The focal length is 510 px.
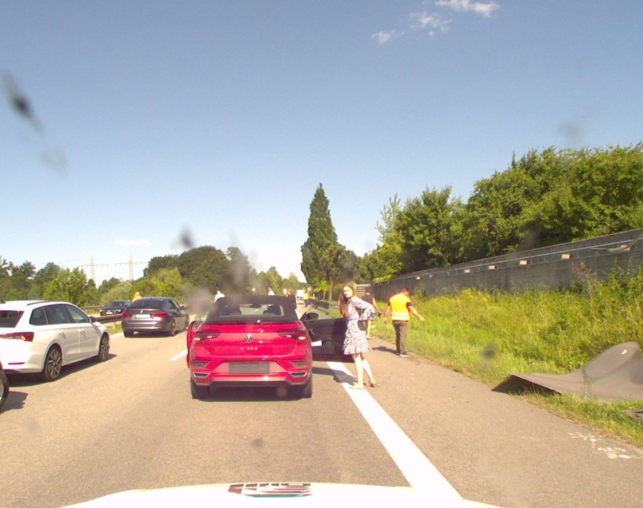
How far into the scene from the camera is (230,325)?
22.7ft

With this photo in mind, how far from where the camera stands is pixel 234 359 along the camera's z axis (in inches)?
270

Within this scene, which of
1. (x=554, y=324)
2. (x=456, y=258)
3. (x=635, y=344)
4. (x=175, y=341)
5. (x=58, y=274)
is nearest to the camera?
(x=635, y=344)

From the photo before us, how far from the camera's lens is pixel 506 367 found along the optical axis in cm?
916

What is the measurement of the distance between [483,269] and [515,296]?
4.30 meters

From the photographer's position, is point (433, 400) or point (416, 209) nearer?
point (433, 400)

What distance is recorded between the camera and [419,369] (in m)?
10.1

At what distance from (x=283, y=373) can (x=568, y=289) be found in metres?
11.9

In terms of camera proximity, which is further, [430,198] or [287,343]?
[430,198]

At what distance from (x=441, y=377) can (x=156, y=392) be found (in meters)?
5.00

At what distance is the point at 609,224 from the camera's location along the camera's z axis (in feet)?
55.3

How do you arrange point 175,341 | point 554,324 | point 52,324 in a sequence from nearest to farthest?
point 52,324 < point 554,324 < point 175,341

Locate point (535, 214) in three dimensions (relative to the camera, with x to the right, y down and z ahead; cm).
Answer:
(752, -134, 1932)

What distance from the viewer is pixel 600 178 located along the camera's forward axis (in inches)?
643

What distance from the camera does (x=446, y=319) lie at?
20640mm

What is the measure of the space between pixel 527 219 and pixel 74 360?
16.1 metres

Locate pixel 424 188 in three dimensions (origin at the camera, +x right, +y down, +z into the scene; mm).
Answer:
(6077, -3804, 32117)

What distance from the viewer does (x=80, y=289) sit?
7104cm

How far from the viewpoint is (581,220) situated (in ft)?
55.5

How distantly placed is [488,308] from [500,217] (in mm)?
5895

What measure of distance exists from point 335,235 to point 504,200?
44.6 m

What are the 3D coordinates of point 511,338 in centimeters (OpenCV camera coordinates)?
(494, 226, 1400)

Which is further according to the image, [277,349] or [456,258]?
[456,258]
